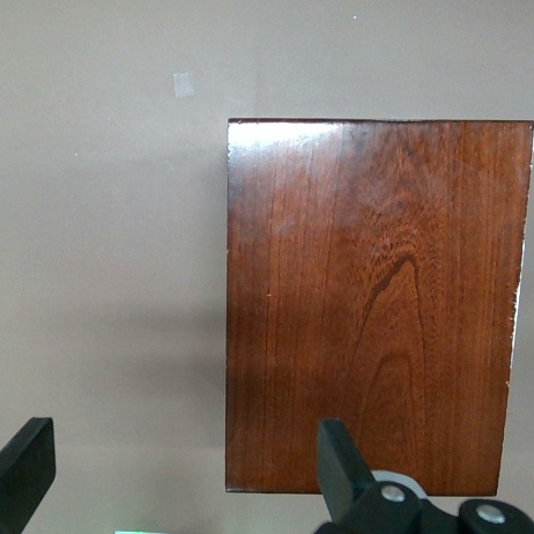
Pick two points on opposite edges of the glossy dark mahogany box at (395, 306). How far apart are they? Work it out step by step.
True span ≈ 25.3 cm
Endpoints: (228, 306), (516, 307)
Span in the image = sqrt((516 - 228)^2 + (307 - 306)^2) = 288 px
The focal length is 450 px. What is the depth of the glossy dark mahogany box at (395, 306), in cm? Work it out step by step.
Distance = focal length * true span / span in the image = 450 * 25.3 / 288 = 39.5 cm
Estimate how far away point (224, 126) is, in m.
0.578
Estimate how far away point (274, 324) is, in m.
0.396
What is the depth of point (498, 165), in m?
0.374
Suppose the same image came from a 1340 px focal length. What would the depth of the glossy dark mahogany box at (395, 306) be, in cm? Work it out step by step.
Distance = focal length * true span / span in the image = 1340 * 25.3 / 288 = 117.7 cm
